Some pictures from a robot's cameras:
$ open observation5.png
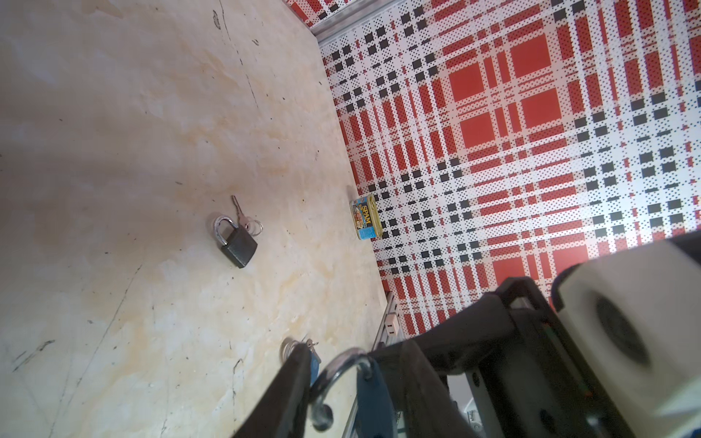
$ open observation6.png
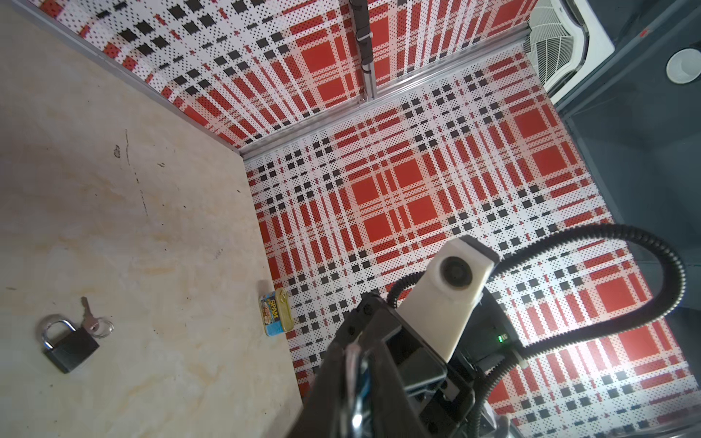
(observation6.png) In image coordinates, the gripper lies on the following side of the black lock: right.
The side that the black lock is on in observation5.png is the left.
